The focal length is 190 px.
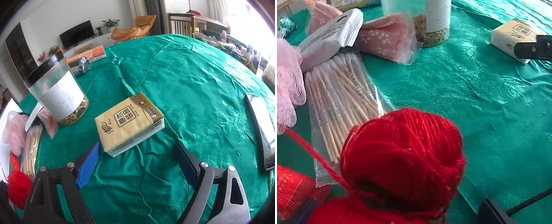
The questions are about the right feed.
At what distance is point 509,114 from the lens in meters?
0.154

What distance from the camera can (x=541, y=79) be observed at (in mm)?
185

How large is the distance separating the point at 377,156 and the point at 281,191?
0.080m

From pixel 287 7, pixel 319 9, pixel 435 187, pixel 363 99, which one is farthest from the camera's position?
pixel 287 7

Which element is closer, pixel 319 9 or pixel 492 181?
pixel 492 181

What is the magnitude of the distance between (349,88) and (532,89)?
184 mm

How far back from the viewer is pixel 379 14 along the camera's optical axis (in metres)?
0.298

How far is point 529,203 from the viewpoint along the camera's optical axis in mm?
105

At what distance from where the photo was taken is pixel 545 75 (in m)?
0.190

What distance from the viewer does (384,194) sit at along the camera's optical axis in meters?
0.082

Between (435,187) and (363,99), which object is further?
(363,99)

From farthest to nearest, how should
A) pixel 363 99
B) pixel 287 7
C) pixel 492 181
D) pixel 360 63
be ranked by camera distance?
pixel 287 7 → pixel 360 63 → pixel 363 99 → pixel 492 181

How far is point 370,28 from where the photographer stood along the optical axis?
0.653 ft

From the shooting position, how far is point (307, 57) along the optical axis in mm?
165

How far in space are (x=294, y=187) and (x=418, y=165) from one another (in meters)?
0.086

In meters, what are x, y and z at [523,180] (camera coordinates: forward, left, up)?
(0.116, -0.083, -0.047)

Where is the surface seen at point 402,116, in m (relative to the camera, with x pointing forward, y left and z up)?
(0.091, 0.006, -0.002)

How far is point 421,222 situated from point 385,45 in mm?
179

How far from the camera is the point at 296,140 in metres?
0.143

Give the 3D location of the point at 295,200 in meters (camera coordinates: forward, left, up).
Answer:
(0.092, 0.077, -0.054)

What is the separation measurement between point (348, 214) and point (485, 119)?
127mm

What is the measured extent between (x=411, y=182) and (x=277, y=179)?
97 millimetres

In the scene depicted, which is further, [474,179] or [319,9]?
[319,9]
